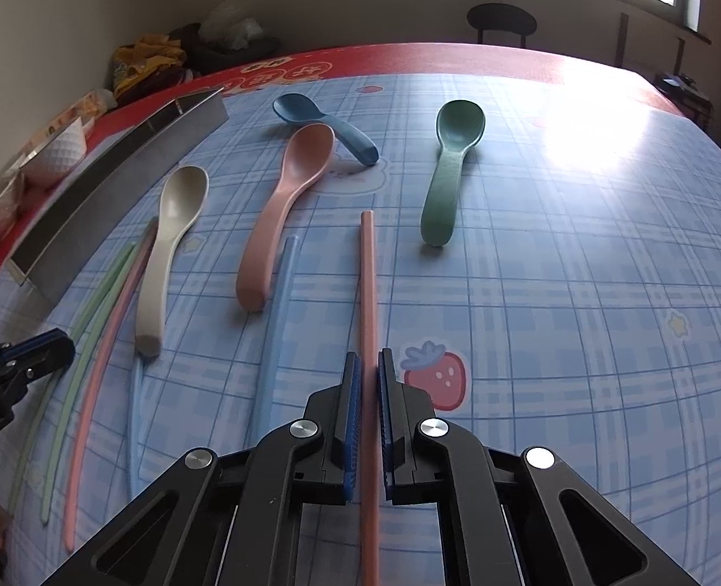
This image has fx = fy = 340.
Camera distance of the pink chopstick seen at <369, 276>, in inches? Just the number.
6.1

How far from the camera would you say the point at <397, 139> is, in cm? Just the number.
23.7

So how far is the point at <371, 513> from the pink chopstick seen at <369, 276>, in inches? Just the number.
4.0

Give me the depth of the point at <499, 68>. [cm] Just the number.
34.2

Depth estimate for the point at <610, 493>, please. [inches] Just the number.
3.2

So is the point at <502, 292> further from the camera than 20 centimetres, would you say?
No.

